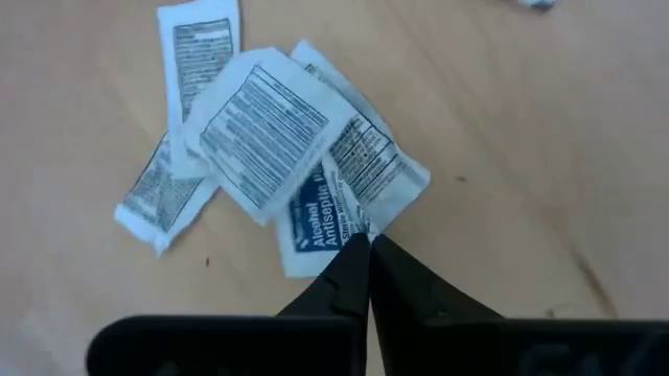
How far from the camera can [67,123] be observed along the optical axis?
0.438ft

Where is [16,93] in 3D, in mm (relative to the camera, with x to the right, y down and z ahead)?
(-132, -40, 138)

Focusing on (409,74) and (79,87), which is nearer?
(409,74)

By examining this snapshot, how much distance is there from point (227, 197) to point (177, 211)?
22mm

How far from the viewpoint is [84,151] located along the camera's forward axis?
13.3cm

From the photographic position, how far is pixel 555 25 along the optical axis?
9.1 cm

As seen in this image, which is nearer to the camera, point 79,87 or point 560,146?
point 560,146

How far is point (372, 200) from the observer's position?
0.358ft

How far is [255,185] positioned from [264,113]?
0.081 ft

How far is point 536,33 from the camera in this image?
0.301 feet

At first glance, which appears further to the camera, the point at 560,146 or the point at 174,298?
the point at 174,298

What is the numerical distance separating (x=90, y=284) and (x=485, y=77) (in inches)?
6.55

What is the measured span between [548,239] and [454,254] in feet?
0.09

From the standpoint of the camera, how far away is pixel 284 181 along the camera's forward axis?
11.5cm

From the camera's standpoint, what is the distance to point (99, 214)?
5.27 inches

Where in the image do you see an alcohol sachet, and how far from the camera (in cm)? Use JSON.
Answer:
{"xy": [337, 209], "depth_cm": 11.2}

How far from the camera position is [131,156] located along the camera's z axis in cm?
12.9

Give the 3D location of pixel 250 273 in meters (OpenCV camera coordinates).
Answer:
(-0.032, 0.030, 0.122)
